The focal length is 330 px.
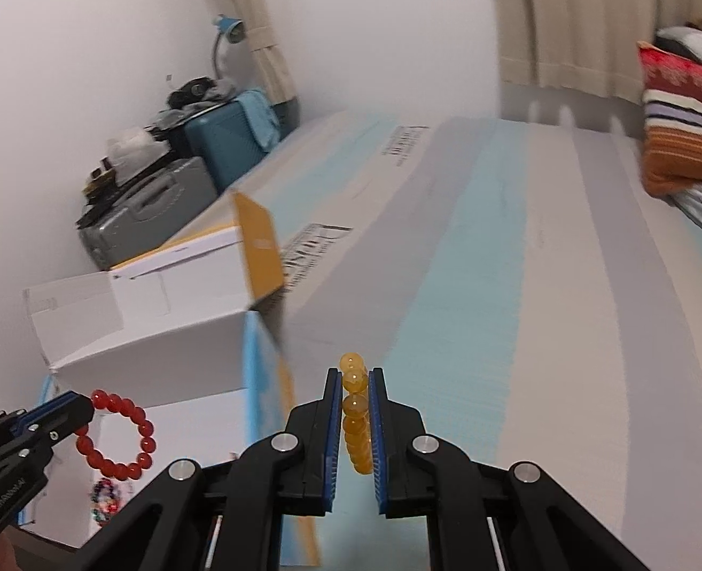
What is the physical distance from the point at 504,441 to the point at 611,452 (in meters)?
0.125

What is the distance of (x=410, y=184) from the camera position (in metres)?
0.740

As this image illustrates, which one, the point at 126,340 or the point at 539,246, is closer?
the point at 126,340

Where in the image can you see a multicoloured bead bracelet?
(104, 498)

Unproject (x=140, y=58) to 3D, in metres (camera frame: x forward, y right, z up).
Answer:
(0.812, -0.783, 0.852)

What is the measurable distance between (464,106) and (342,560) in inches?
49.21

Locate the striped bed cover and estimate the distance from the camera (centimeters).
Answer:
(536, 324), 37.2 centimeters

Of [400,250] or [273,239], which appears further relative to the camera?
[400,250]

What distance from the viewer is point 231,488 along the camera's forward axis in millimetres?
59

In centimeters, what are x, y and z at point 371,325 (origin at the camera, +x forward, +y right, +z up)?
(42.6, 2.7, -5.3)

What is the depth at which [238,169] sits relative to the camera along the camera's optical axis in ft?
3.535

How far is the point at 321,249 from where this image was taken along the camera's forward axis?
23.46 inches

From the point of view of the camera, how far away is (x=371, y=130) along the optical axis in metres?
1.030

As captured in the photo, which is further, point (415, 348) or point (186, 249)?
point (186, 249)

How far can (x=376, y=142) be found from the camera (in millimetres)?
963

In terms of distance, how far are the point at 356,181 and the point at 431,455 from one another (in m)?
0.798

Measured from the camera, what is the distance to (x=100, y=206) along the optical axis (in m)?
0.747

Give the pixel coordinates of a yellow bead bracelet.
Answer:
(356,415)

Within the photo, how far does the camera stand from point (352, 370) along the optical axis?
125 millimetres

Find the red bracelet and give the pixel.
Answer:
(119, 434)

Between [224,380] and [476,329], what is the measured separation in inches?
12.58
